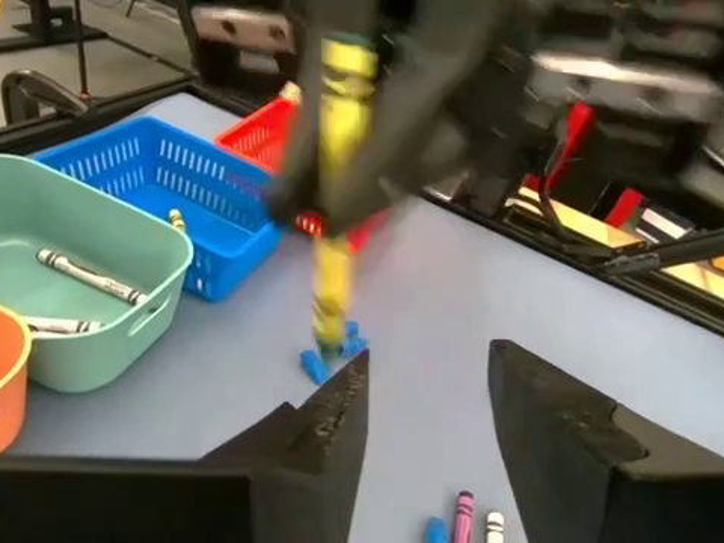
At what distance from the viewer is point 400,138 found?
118mm

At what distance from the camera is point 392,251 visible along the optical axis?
17.47 inches

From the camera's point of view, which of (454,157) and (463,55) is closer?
(463,55)

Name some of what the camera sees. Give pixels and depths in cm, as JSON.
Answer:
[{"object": "blue basket", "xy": [211, 181], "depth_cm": 40.5}, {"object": "green tray", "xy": [115, 257], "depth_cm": 32.1}]

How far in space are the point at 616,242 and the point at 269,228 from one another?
453mm

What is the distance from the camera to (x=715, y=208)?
0.70 metres

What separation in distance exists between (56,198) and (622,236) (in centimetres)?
60.7

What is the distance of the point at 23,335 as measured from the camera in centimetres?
21.1

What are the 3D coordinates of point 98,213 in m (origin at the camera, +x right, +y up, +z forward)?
(-0.165, 0.036, 0.309)

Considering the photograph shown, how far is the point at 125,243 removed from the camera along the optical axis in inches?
12.30

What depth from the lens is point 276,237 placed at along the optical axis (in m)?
0.37

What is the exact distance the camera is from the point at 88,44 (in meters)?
2.59

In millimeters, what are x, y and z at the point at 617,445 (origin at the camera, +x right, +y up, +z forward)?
(32, -22, 61)

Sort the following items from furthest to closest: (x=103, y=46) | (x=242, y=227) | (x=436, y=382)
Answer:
(x=103, y=46) > (x=242, y=227) > (x=436, y=382)

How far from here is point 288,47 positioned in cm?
17.6

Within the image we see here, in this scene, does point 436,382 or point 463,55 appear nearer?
point 463,55

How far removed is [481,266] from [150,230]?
0.968ft

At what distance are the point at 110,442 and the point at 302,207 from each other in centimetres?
20.3
